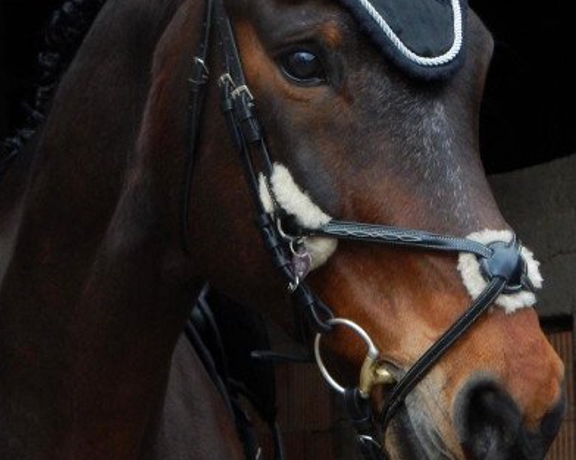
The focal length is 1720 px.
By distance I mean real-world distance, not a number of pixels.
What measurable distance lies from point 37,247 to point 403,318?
85 cm

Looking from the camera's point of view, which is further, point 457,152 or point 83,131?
point 83,131

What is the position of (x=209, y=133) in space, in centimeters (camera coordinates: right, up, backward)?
(-12, 14, -252)

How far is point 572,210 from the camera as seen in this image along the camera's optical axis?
499 centimetres

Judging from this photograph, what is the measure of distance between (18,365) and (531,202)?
2.61m

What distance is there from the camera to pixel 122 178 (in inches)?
107

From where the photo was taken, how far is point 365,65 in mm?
2345

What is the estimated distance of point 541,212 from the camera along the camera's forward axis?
513cm

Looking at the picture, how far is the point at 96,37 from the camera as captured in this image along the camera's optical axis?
2.86 m

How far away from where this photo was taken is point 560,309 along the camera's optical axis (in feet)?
16.4

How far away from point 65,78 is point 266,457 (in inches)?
133

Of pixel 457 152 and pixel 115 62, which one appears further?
pixel 115 62

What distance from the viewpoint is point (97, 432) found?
276cm

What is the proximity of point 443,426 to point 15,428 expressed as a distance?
0.97m

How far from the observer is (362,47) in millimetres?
2354

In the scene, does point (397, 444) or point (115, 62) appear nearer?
point (397, 444)

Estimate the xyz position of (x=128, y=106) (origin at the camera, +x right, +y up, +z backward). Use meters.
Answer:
(-0.25, 0.20, -2.73)

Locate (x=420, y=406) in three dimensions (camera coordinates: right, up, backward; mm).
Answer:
(168, -223, -2177)

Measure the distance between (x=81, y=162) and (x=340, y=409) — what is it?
3.16 meters

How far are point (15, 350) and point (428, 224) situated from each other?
939 mm

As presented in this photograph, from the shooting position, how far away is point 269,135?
2.42 meters
